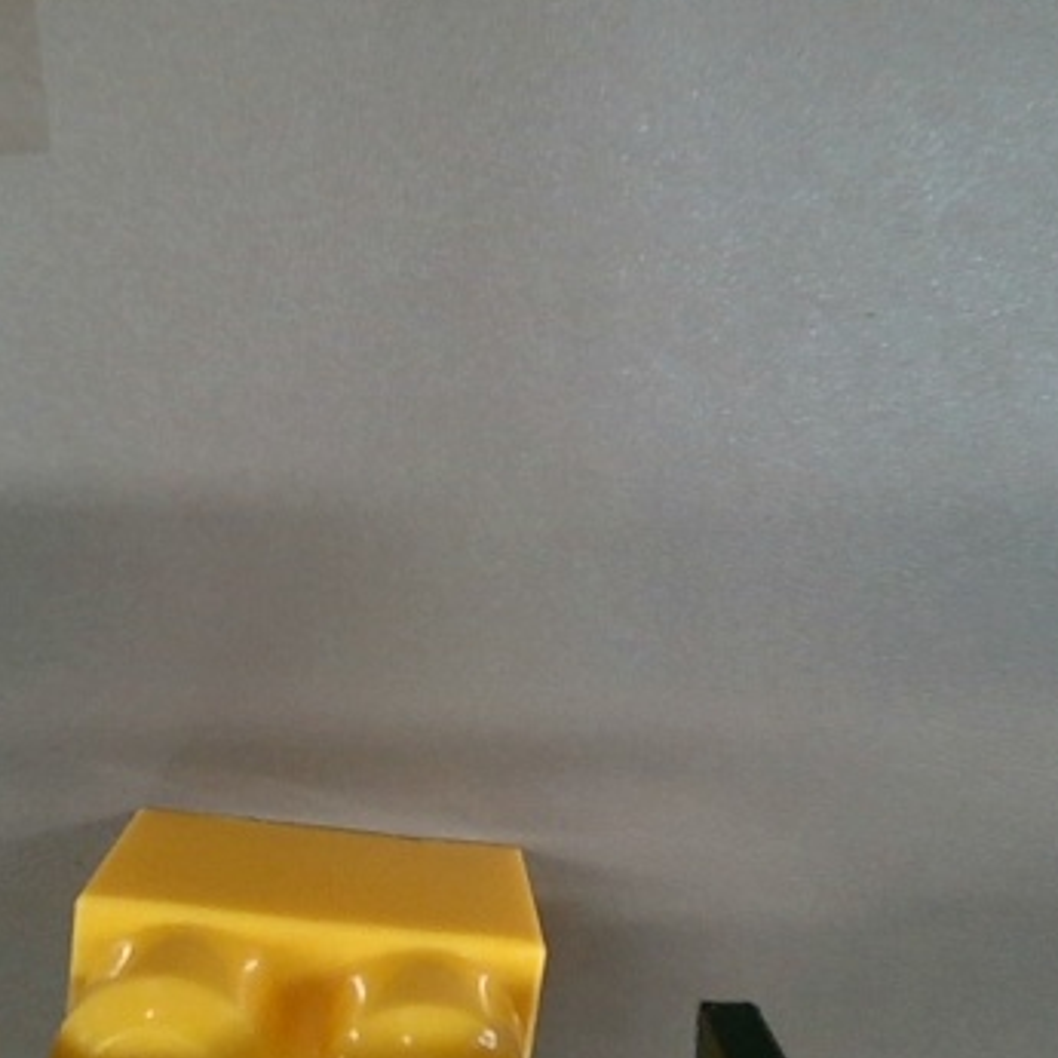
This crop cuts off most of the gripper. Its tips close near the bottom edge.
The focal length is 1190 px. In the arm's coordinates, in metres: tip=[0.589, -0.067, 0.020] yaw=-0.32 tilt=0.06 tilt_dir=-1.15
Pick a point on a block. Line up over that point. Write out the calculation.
Block: at (311, 1013)
Where the gripper would land: (352, 1030)
Error right in the picture ~ -0.005 m
Error up in the picture ~ 0.006 m
Picture right, in the arm's axes = (cos(yaw), sin(yaw)) = (cos(-0.32), sin(-0.32)) = (0.949, -0.315)
Picture up, in the arm's axes = (-sin(yaw), cos(yaw)) = (0.315, 0.949)
Move = error right * picture right + error up * picture up = -0.005 * (0.949, -0.315) + 0.006 * (0.315, 0.949) = (-0.003, 0.007) m
New position = tip + move = (0.589, -0.067) + (-0.003, 0.007) = (0.586, -0.060) m
Length of the move = sqrt((-0.003)**2 + 0.007**2) = 0.008 m
Lined up before the move (within 0.02 m)? 0.008 < 0.02, so yes
